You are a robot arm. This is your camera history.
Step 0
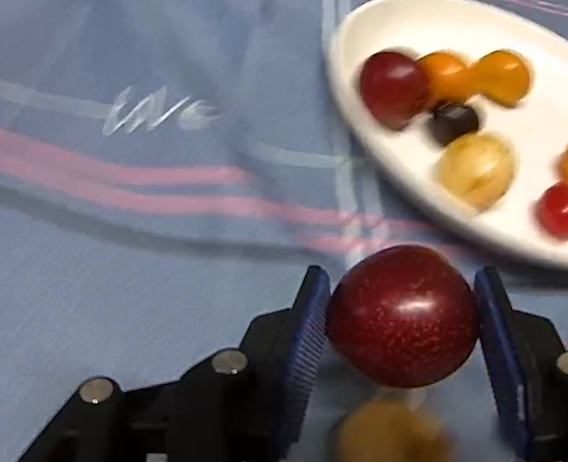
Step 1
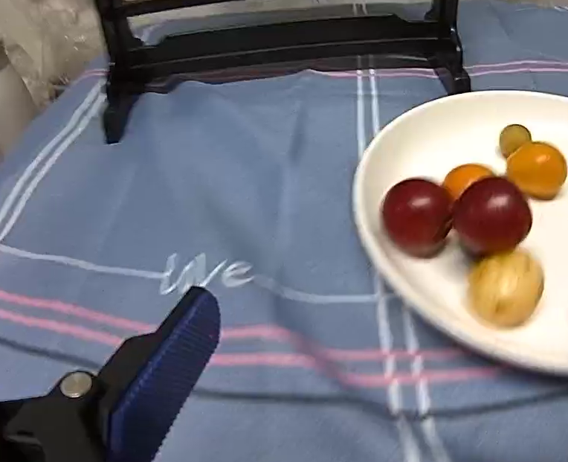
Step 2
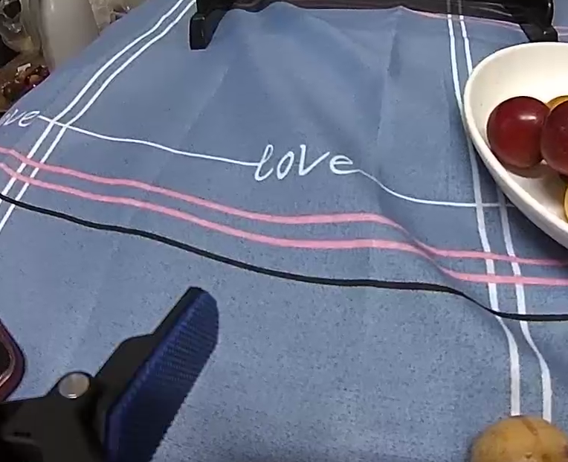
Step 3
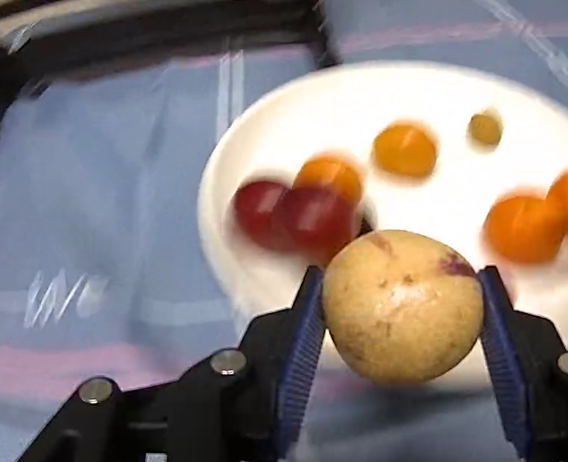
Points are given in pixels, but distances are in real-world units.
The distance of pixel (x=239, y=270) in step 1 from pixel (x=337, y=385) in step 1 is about 3.5 inches.
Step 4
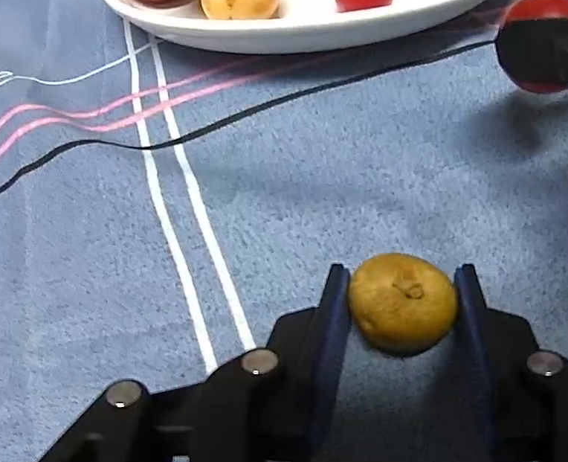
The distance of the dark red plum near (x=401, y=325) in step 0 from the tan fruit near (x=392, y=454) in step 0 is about 2.3 inches.
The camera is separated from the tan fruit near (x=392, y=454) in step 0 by 5.2 inches.
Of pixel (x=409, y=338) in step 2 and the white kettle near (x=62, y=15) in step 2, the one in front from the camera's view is pixel (x=409, y=338) in step 2.
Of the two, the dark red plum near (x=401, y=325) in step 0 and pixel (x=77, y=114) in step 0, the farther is pixel (x=77, y=114) in step 0.
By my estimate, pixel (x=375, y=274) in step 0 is 4.3 inches from the camera.
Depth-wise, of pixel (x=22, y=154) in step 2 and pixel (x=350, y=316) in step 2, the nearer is pixel (x=350, y=316) in step 2.
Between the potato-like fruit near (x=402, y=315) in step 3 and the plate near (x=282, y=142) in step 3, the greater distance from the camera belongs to the plate.
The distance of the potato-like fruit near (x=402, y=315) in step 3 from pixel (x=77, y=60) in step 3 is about 16.2 inches.
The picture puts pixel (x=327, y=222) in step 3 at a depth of 7.5 inches.
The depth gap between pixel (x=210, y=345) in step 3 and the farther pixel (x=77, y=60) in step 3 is 6.7 inches.
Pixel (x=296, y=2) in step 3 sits 15.4 inches from the camera.
